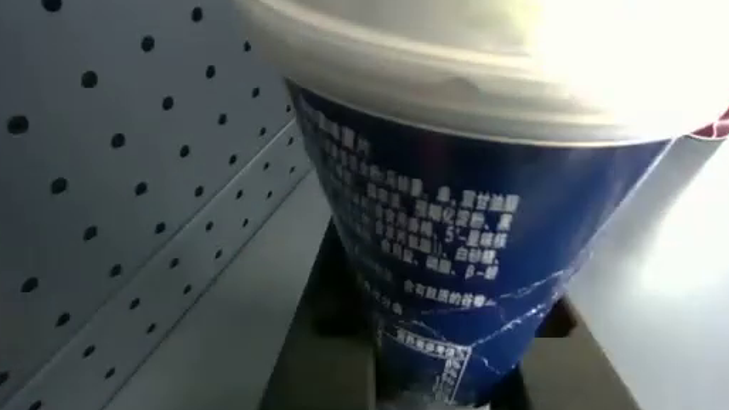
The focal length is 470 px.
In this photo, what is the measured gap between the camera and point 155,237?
0.679 feet

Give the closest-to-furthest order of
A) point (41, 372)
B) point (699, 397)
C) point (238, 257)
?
1. point (41, 372)
2. point (699, 397)
3. point (238, 257)

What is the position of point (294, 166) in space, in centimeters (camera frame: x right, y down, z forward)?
(-4.6, -2.5, 30.9)

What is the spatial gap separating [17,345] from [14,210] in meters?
0.053

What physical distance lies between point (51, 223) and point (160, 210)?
0.160 feet

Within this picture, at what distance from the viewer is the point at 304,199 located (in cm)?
31.3

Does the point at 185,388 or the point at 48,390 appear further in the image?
the point at 185,388

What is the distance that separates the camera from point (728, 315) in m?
0.249

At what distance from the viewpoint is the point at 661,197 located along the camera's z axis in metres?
0.315

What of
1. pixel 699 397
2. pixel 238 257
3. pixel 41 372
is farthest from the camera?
pixel 238 257

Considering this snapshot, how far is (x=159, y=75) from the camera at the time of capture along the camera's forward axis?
171 millimetres

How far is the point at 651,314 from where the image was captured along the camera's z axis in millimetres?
251

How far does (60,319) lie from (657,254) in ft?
1.036

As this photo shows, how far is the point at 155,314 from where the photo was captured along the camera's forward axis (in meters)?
0.230

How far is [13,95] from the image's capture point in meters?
0.129

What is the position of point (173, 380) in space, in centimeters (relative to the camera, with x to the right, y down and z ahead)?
(-9.3, 8.6, 22.9)

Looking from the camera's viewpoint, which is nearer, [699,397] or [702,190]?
[699,397]

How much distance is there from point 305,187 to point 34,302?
0.179 m

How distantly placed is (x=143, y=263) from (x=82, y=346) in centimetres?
4.0

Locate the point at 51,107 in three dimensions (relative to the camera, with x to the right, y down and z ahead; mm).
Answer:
(-91, -29, 140)

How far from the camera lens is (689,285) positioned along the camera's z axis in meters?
0.264

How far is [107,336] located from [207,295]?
6.3cm

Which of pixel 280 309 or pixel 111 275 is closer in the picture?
pixel 111 275
